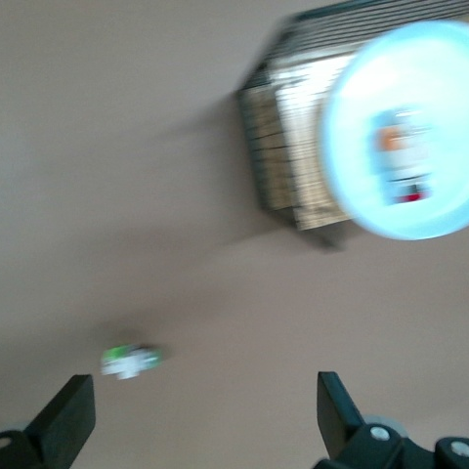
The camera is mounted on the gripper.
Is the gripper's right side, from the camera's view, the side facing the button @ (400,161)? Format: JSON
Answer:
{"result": "yes"}
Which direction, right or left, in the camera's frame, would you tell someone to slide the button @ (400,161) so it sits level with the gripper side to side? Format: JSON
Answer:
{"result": "left"}
